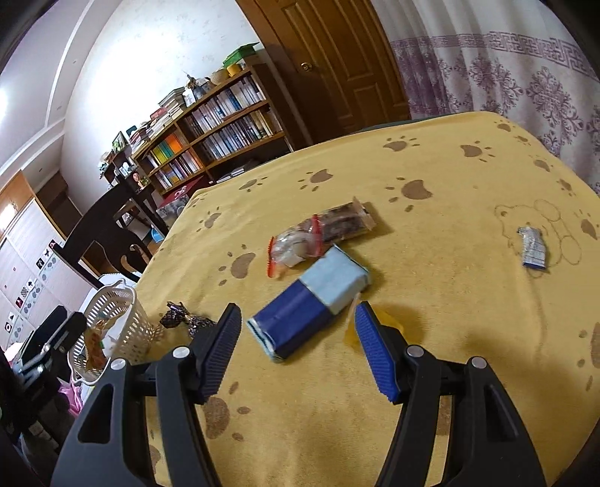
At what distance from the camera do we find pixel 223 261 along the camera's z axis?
0.325 metres

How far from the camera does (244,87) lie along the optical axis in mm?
1261

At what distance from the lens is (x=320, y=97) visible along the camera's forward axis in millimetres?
1370

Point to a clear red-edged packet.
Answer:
(300, 243)

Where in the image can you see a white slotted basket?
(116, 318)

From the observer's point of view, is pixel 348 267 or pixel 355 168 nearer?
pixel 348 267

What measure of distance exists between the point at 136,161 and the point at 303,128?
174.7cm

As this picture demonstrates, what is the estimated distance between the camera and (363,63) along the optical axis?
1.108 metres

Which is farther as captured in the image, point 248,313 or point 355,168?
point 355,168

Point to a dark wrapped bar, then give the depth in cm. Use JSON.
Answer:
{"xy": [345, 220], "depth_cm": 25.1}

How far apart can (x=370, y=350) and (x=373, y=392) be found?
0.262ft

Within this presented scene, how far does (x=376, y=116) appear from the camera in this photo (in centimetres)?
136.3

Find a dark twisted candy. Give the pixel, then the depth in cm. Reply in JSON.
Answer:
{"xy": [180, 317], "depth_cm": 24.8}

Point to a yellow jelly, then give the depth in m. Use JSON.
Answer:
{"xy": [386, 316], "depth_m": 0.158}

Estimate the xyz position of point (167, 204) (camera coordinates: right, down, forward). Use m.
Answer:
(-1.146, -0.365, 1.768)

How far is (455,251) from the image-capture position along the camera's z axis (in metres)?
0.180

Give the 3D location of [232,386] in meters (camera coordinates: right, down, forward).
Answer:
(-0.062, 0.134, 0.184)

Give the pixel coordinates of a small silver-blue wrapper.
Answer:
(532,251)

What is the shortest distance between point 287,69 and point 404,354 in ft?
5.677

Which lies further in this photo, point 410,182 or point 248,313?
point 410,182

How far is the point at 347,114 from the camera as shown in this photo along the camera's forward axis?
4.645 feet

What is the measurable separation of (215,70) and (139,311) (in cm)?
184.0

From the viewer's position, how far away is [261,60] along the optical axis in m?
1.181
